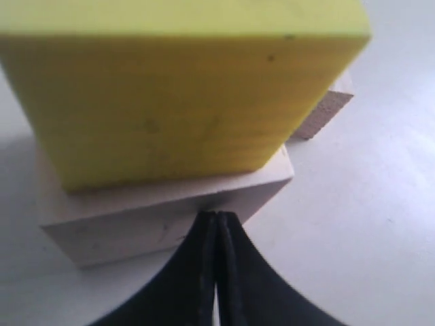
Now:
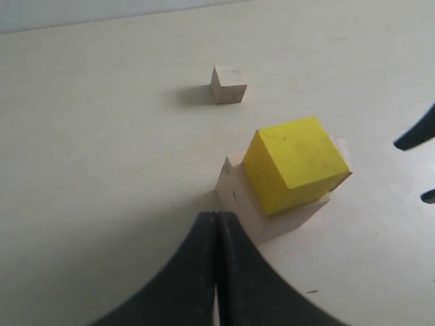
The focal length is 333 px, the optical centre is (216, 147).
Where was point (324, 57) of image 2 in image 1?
out of view
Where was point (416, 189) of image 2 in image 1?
out of view
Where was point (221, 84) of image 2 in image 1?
out of view
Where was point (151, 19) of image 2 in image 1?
out of view
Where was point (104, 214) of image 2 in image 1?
out of view
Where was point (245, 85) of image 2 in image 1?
out of view
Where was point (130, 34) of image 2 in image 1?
out of view
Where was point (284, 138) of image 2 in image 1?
out of view
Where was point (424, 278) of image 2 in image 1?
out of view
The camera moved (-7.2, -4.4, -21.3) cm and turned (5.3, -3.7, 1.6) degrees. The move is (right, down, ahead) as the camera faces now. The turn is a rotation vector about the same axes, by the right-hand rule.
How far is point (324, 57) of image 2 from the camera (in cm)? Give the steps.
Match in image 1: out of view, so can't triangulate
Depth ≈ 57.1 cm
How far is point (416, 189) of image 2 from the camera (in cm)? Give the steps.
Match in image 1: out of view, so can't triangulate
Depth ≈ 45.1 cm
